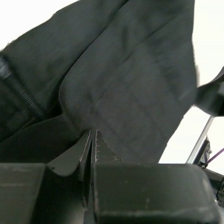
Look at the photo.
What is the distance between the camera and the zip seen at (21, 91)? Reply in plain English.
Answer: Maybe 10.7 cm.
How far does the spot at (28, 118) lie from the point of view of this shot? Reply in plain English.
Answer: 11.3 cm.
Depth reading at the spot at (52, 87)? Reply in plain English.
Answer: 12.2 cm from the camera.
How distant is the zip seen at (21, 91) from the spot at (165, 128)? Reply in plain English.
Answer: roughly 19.1 cm
